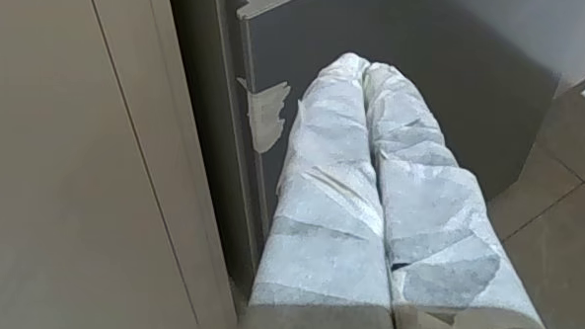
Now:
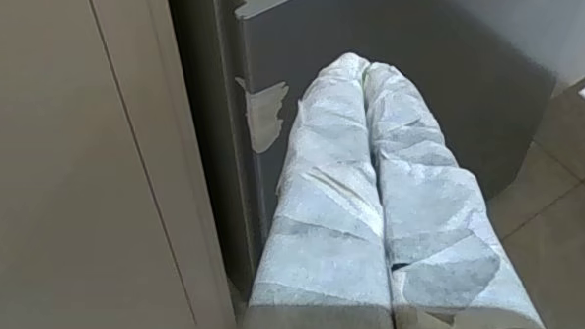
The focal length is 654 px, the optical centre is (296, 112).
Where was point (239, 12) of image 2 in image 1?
[241, 12]
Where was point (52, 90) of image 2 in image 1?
[54, 90]
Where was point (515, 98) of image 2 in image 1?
[517, 98]
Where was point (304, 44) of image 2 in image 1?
[306, 45]
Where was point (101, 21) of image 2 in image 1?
[103, 21]
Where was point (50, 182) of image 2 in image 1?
[52, 182]
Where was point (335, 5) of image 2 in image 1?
[338, 6]
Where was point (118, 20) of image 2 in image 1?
[120, 20]
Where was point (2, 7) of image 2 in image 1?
[4, 7]
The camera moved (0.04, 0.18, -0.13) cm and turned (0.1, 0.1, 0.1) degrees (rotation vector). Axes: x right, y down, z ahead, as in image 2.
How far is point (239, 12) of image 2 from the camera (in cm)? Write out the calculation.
Match in image 1: (241, 12)
Lens distortion: small
Corrected for the turn = (241, 12) rotated by (-0.1, -0.1, -0.1) degrees = (240, 13)
Parallax in x = 240 - 239 = 1 px, too small to triangulate
Depth ≈ 56.4 cm
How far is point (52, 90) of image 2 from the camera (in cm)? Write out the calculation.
Match in image 1: (54, 90)
Lens distortion: small
Corrected for the turn = (54, 90) rotated by (-0.1, -0.1, -0.1) degrees = (53, 92)
Parallax in y = 92 - 90 = 2 px, too small to triangulate
Depth ≈ 59.4 cm
